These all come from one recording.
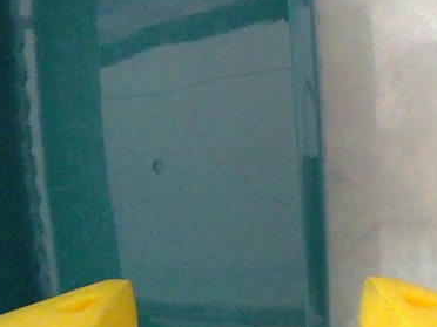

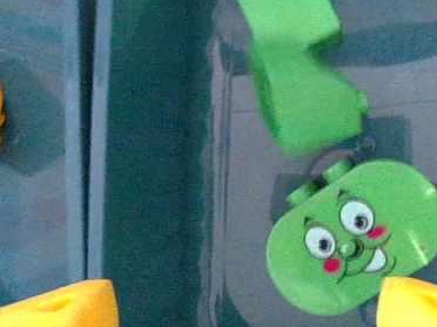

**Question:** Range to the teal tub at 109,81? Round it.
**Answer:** approximately 14 centimetres

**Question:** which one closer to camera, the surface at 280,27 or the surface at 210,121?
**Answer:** the surface at 280,27

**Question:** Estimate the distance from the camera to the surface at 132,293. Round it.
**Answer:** approximately 16 centimetres

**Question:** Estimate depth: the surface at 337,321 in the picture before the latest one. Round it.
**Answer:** approximately 18 centimetres

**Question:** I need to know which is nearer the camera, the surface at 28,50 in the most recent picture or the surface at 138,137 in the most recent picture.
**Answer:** the surface at 138,137 in the most recent picture

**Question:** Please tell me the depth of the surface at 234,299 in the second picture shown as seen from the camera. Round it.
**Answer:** approximately 20 centimetres

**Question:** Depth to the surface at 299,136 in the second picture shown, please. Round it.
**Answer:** approximately 17 centimetres

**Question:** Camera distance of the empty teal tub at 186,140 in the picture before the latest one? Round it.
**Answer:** approximately 19 centimetres

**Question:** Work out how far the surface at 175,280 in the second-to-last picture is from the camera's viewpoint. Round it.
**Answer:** approximately 20 centimetres

